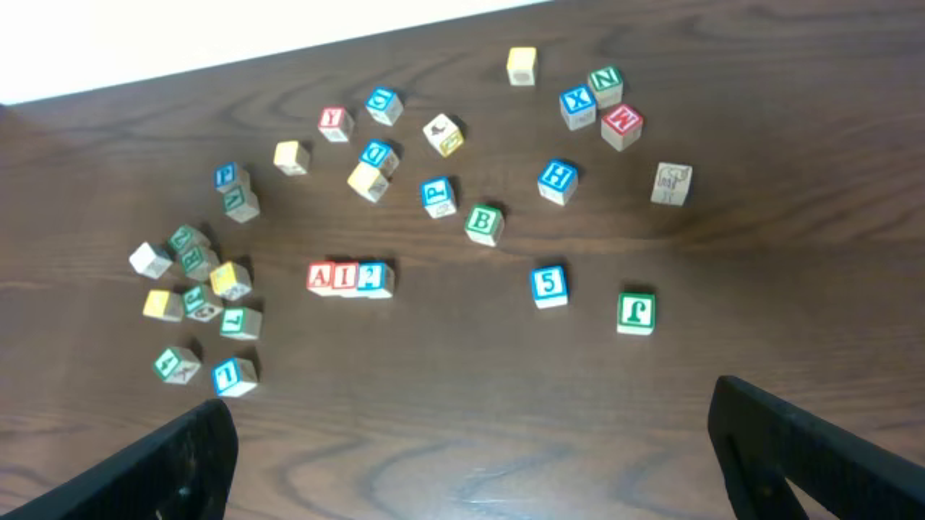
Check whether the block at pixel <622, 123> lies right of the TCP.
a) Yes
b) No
a) Yes

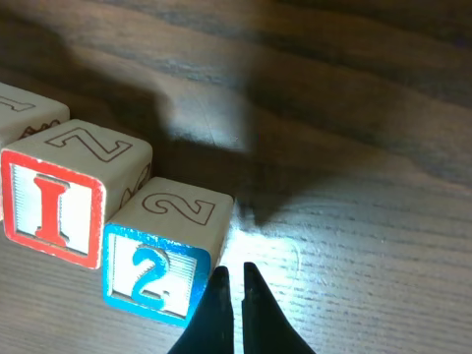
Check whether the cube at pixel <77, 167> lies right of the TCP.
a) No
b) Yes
a) No

